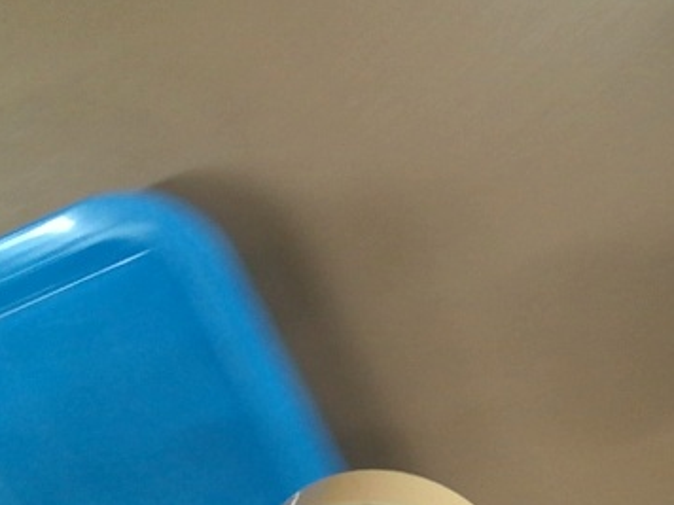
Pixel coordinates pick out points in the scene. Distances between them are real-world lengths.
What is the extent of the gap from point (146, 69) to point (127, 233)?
60 mm

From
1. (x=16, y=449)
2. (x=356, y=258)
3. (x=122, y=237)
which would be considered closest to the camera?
(x=122, y=237)

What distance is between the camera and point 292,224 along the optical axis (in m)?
0.274

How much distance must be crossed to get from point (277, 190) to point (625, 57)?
0.435 feet

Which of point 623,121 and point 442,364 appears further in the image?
point 442,364

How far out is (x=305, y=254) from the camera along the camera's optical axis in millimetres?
276

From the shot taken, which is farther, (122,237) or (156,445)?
(156,445)

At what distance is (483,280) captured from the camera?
27.2cm

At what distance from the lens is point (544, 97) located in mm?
257

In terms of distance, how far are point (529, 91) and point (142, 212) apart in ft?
0.452

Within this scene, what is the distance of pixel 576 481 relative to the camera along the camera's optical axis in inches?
11.20

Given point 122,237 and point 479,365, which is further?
point 479,365

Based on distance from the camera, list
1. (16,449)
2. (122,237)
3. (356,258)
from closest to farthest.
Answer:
(122,237) < (356,258) < (16,449)

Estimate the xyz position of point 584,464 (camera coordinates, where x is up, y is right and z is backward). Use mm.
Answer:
(-86, 100, -283)

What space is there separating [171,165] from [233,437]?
0.107 meters

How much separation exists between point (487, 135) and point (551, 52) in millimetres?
36

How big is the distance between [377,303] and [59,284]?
0.381 feet

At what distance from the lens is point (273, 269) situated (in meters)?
0.278

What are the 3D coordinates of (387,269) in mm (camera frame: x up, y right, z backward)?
(-7, 19, -274)

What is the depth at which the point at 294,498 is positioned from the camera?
15.8 cm

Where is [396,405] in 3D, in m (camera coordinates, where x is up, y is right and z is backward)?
(-0.060, 0.024, -0.285)

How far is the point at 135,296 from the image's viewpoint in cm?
28.1

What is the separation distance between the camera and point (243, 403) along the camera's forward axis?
0.287 m
